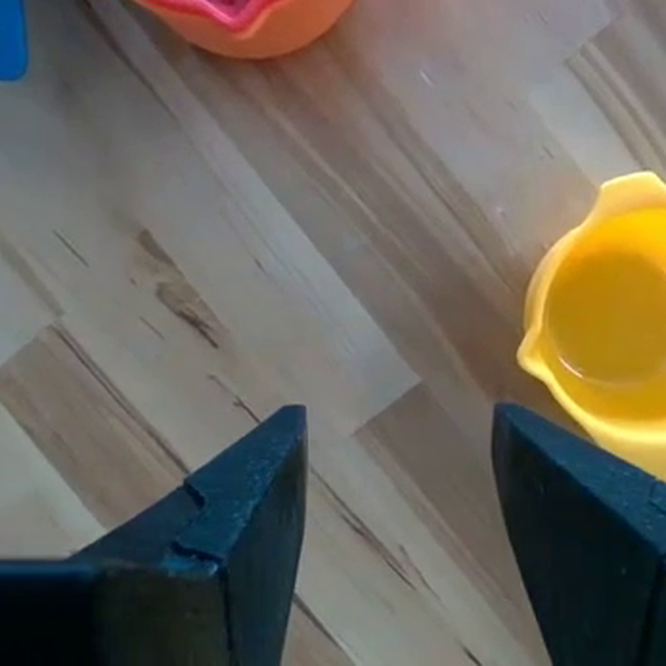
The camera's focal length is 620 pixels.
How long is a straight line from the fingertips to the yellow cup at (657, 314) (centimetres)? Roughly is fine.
14 centimetres, roughly.

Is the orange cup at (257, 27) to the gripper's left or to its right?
That's left.

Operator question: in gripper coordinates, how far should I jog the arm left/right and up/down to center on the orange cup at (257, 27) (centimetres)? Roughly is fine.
You'd move 4 centimetres to the left and 7 centimetres up.

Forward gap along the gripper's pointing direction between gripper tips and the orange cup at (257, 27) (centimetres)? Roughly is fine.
About 9 centimetres.

